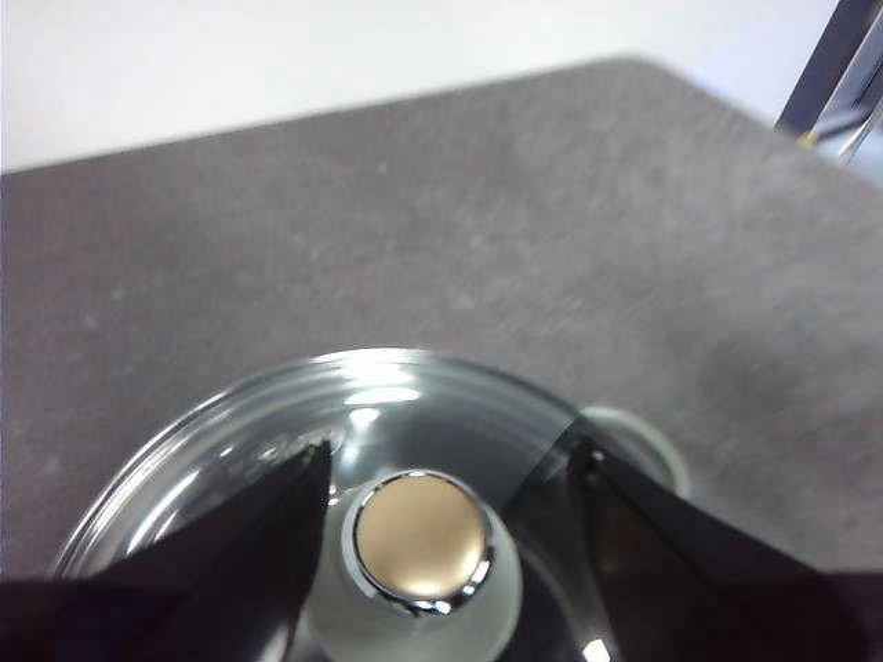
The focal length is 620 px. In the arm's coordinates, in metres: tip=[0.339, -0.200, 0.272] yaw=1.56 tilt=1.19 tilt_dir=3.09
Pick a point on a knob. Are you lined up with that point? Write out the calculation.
Knob: at (421, 542)
Spot straight below the gripper: (425, 597)
Error right in the image ~ -0.002 m
Error up in the image ~ 0.016 m
Image right, in the arm's axes = (cos(yaw), sin(yaw)) = (cos(1.56), sin(1.56)) = (0.011, 1.000)
Image up, in the arm's axes = (-sin(yaw), cos(yaw)) = (-1.000, 0.011)
Move = error right * image right + error up * image up = -0.002 * (0.011, 1.000) + 0.016 * (-1.000, 0.011) = (-0.016, -0.002) m
New position = tip + move = (0.339, -0.200) + (-0.016, -0.002) = (0.323, -0.202) m
Distance to move = sqrt((-0.016)**2 + (-0.002)**2) = 0.016 m
Lined up (within 0.02 m)? 0.016 < 0.02, so yes
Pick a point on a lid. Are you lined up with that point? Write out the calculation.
Lid: at (250, 442)
Spot straight below the gripper: (425, 597)
Error right in the image ~ -0.075 m
Error up in the image ~ 0.090 m
Image right, in the arm's axes = (cos(yaw), sin(yaw)) = (cos(1.56), sin(1.56)) = (0.011, 1.000)
Image up, in the arm's axes = (-sin(yaw), cos(yaw)) = (-1.000, 0.011)
Move = error right * image right + error up * image up = -0.075 * (0.011, 1.000) + 0.090 * (-1.000, 0.011) = (-0.091, -0.074) m
New position = tip + move = (0.339, -0.200) + (-0.091, -0.074) = (0.248, -0.274) m
Distance to move = sqrt((-0.091)**2 + (-0.074)**2) = 0.117 m
Lined up (within 0.02 m)? 0.117 >= 0.02, so no
